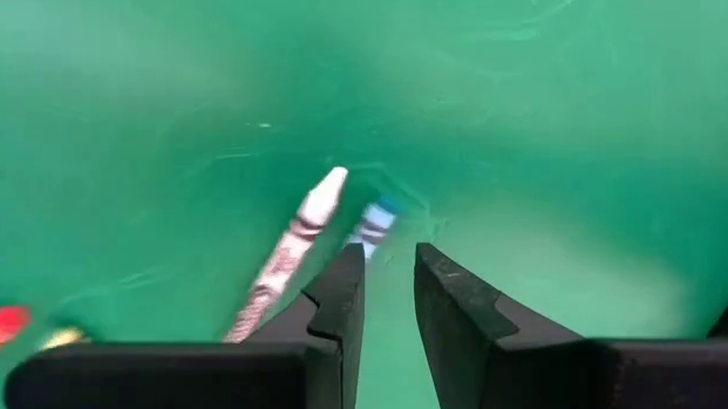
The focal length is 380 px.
How far back from the lens is the point at <61, 106>? Report lengths in cm. Reply in plain English. About 10.8cm from the camera.
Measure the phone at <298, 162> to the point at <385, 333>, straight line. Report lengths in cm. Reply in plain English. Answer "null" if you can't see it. null
Where in the image can you see the white-tipped crayon? Answer "null" if you can't see it. <294, 246>
In three-dimensional space, how far apart are the point at <541, 96> and the point at <267, 39>? Report lengths in cm. Reply in plain English. About 8.4cm.
i need the depth for the blue-tipped crayon
Report lengths in cm. Reply in plain English. Answer "null" if you can't see it. I'd say 12.6cm.
